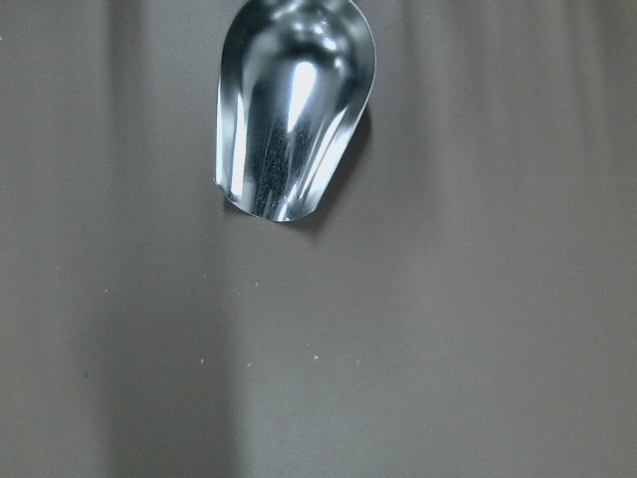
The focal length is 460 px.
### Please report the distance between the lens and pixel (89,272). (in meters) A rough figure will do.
0.31

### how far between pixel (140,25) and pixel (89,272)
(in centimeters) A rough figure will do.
17

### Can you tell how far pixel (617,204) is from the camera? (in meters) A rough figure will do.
0.33

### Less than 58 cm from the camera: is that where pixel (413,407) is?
Yes.

